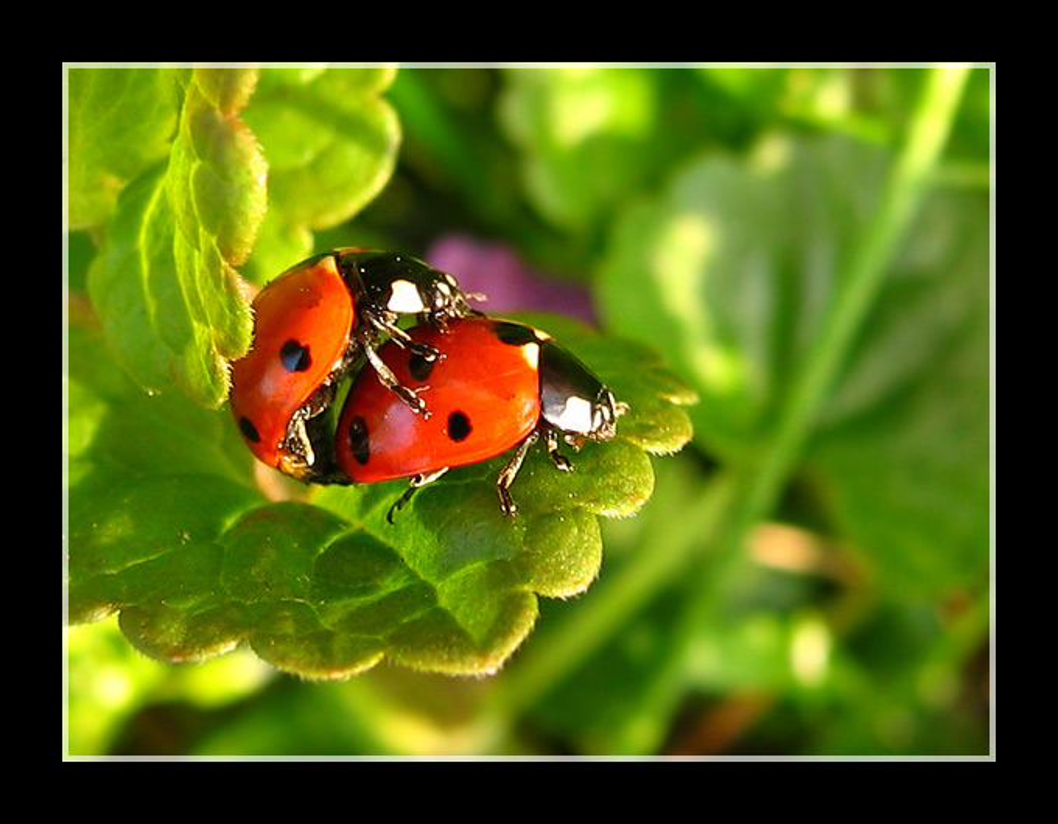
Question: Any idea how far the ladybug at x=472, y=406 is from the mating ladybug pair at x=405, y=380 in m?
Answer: Approx. 0.002 m.

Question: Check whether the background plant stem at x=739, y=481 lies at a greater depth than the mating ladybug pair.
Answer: Yes.

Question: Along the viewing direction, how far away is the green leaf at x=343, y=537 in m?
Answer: Approx. 0.048 m.

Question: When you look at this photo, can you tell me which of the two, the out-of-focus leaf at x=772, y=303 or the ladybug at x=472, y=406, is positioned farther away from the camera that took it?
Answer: The out-of-focus leaf.

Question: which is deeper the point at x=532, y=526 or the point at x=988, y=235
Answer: The point at x=988, y=235.

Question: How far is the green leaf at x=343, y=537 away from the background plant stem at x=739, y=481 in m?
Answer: Approx. 0.025 m.

